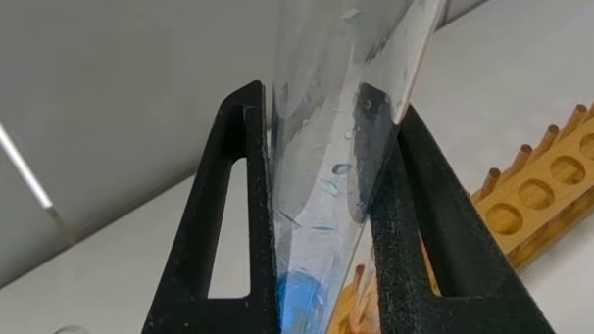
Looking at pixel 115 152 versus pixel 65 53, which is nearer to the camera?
pixel 65 53

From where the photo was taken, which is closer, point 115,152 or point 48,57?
point 48,57

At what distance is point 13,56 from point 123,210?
0.644 feet

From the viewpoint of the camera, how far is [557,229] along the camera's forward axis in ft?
1.585

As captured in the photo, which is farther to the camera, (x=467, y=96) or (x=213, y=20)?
(x=467, y=96)

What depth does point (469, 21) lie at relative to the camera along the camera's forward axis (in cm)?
62.4

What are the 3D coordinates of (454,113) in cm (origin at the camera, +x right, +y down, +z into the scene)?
(13.7, -4.8, 56.1)

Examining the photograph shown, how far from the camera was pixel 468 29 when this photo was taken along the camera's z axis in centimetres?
61.7

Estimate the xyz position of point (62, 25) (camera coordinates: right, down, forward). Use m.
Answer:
(-0.138, -0.083, 0.359)

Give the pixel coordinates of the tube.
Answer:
(363, 69)

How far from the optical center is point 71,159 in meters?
0.443

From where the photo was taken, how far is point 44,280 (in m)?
0.489

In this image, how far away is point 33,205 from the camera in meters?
0.452

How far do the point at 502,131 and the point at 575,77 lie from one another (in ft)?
0.314

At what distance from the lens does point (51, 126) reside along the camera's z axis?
410mm

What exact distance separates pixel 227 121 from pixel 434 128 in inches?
17.91

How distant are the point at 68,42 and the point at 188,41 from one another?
3.51 inches

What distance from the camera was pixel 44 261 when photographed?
0.505m
